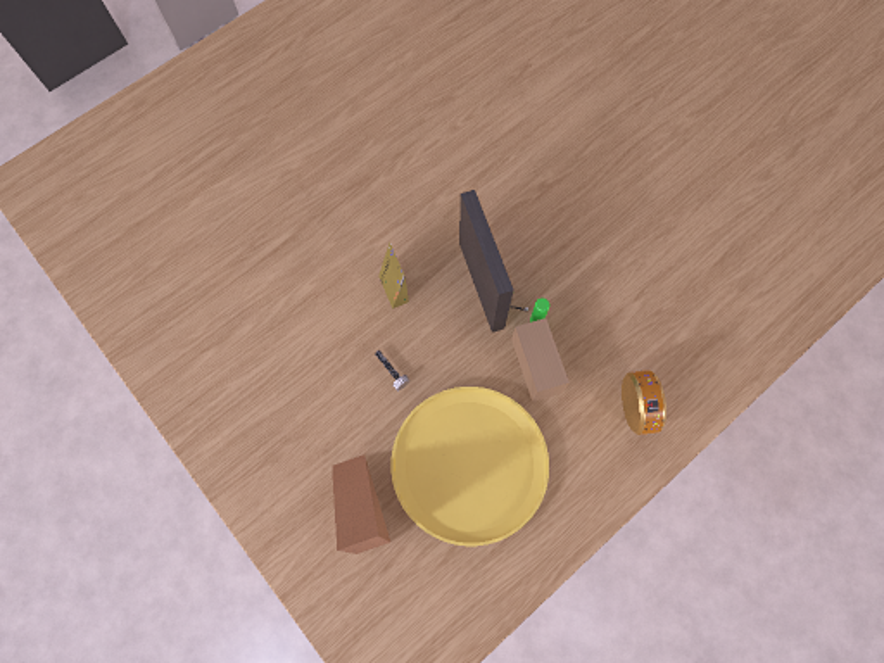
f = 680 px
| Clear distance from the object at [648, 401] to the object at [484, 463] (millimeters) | 119 mm |
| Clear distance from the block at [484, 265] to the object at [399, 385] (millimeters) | 140 mm |
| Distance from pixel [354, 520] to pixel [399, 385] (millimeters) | 222 mm |
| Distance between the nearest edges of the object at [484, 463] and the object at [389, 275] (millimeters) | 150 mm |
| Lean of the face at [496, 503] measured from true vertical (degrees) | 90° |
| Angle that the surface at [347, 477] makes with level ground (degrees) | 54° |
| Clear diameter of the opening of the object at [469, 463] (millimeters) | 206 mm |
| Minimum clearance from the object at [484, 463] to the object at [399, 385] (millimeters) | 37 mm |
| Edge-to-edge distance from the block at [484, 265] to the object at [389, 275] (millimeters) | 102 mm |
